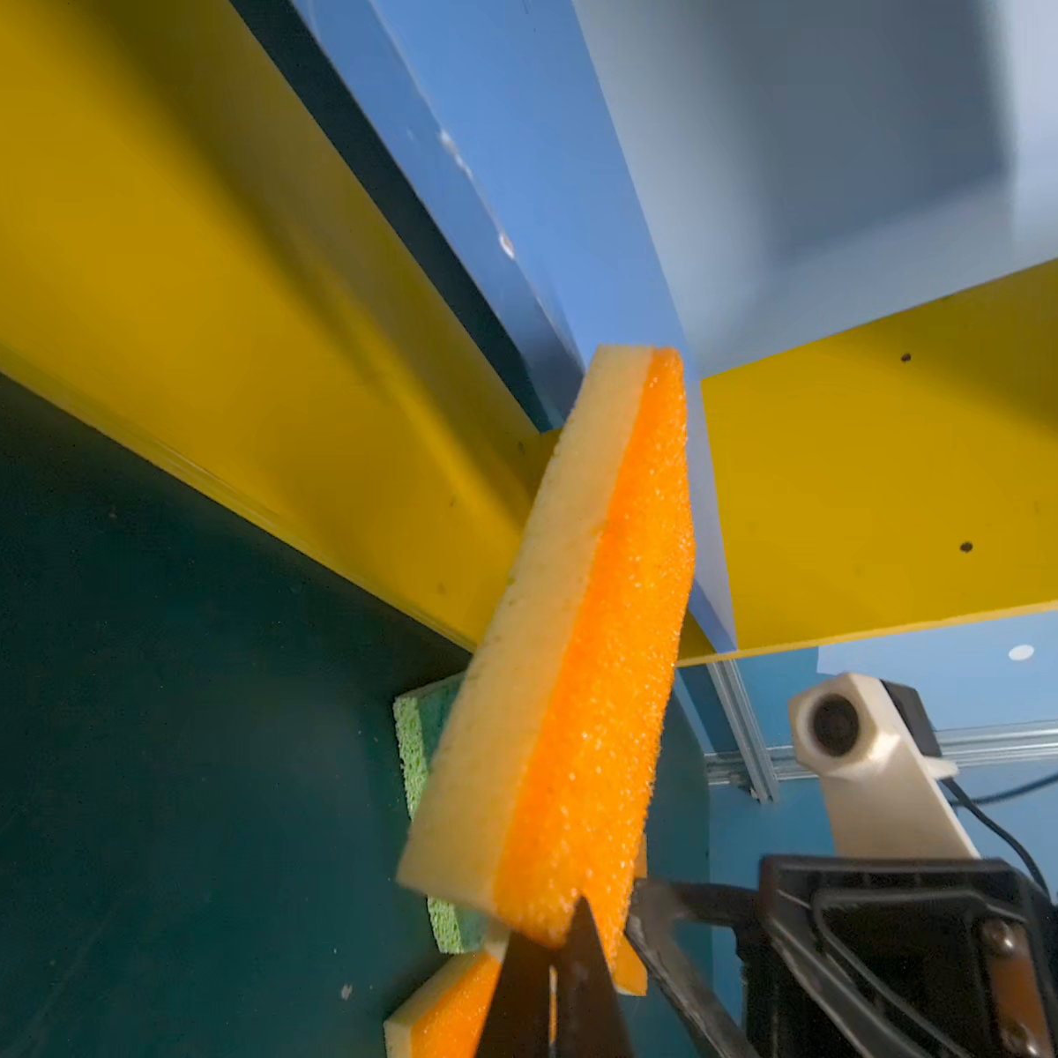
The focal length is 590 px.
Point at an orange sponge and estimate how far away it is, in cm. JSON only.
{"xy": [529, 821], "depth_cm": 7.9}
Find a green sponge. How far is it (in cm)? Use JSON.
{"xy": [423, 707], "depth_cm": 27.6}
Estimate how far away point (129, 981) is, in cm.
16.6
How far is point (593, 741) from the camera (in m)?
0.09
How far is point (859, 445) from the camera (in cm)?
36.6
